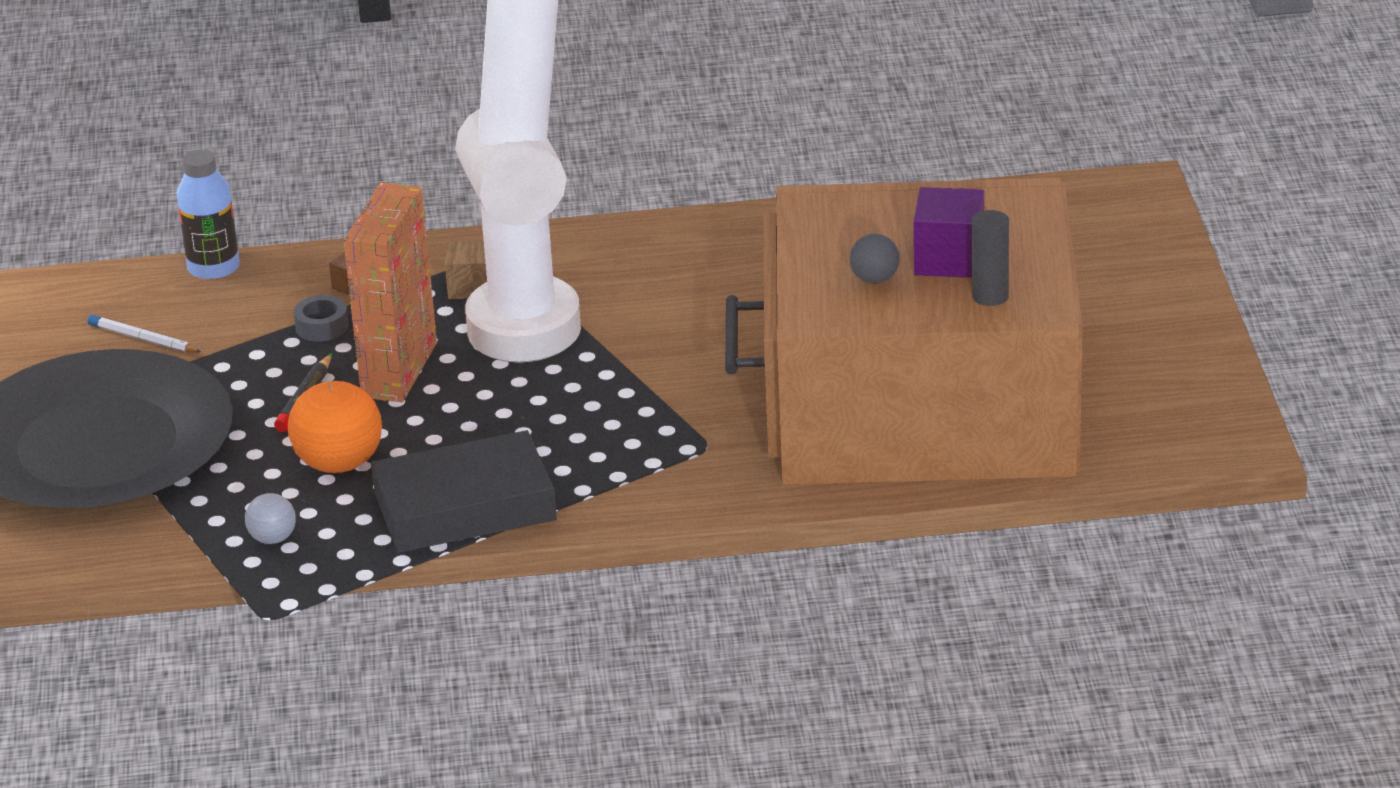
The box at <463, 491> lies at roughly 3.23 m from the camera.
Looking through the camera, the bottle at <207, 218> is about 3.55 m away.
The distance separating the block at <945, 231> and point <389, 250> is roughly 0.49 m.
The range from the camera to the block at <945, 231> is 3.23 m.
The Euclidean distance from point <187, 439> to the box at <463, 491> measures 0.28 m.
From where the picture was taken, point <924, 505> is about 3.24 m away.
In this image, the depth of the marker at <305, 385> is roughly 3.40 m.
